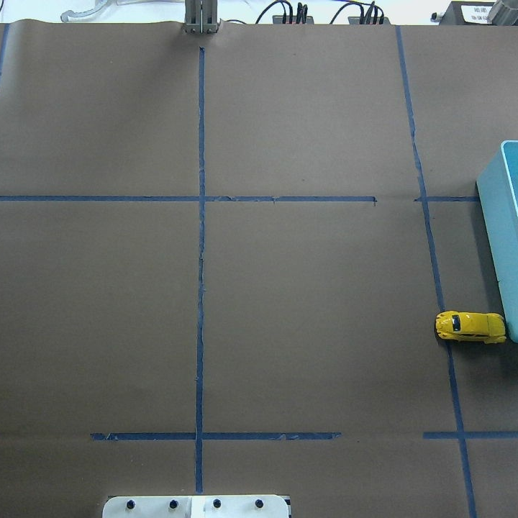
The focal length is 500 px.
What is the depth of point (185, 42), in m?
1.023
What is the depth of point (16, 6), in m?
1.194
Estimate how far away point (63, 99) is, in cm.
97.0
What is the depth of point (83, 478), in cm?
73.6
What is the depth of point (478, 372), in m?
0.792
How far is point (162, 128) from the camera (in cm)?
94.5
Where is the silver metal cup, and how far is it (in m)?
(501, 12), 1.077 m
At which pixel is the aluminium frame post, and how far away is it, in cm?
(201, 16), 99.2 cm
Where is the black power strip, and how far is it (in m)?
(373, 16), 1.131 m
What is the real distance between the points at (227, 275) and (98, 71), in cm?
49.1
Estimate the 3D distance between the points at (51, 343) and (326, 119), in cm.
64.2
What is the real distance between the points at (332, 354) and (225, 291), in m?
0.199
